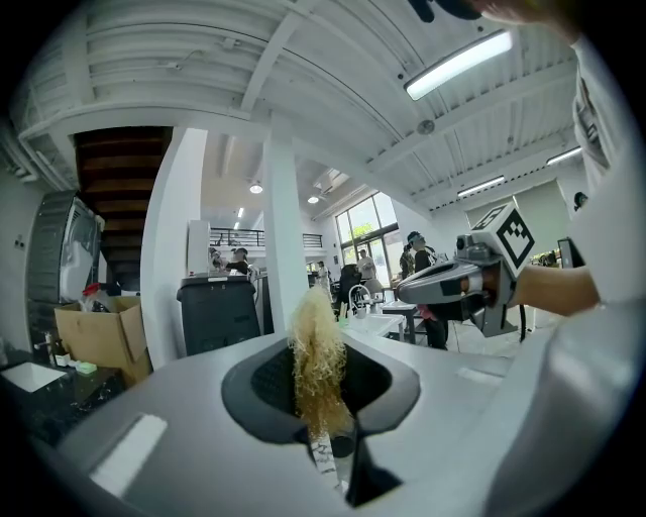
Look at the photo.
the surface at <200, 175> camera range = 2.1 meters
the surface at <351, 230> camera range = 6.2 meters
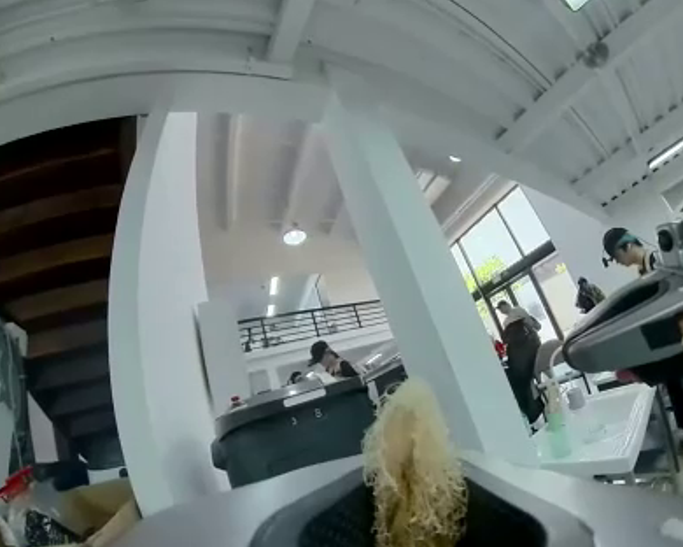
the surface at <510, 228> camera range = 5.0 meters
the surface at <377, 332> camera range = 5.8 meters
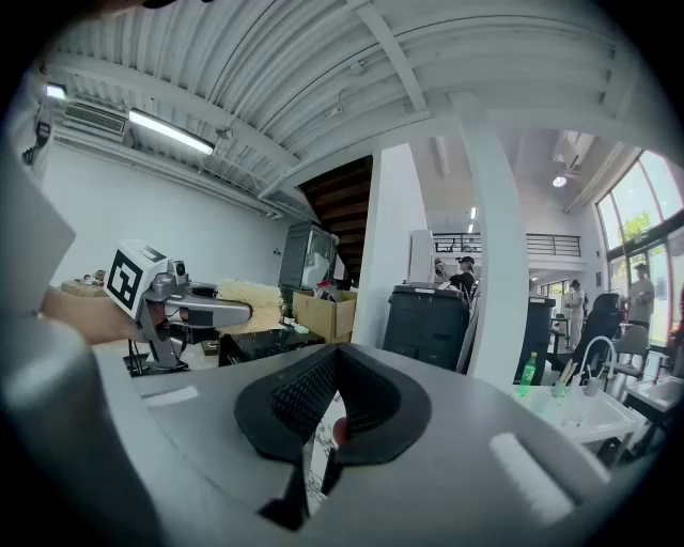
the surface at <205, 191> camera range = 2.2 meters
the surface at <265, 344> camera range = 0.8 meters
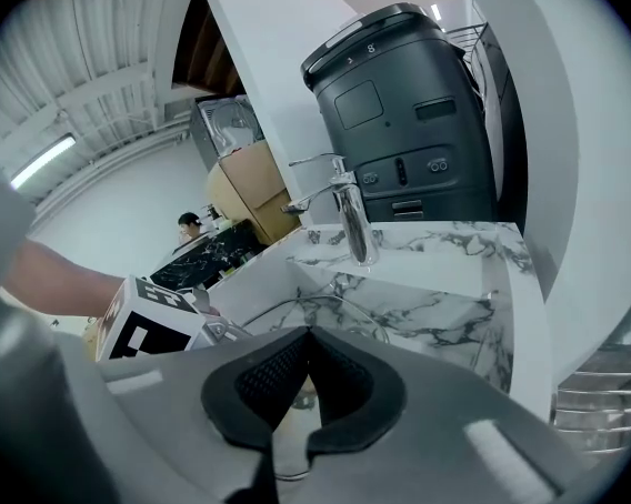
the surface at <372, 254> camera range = 0.3 meters
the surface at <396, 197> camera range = 0.5 meters
